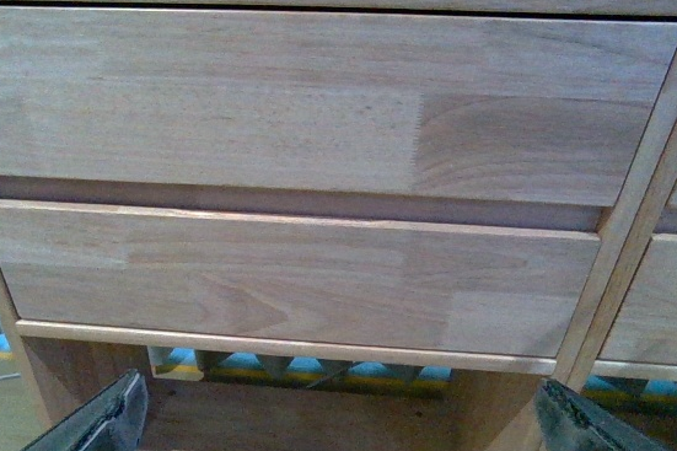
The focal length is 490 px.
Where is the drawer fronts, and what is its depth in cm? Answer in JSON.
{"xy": [272, 277], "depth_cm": 44.7}
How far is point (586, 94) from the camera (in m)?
0.336
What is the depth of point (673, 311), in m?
0.433
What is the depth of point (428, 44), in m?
0.329
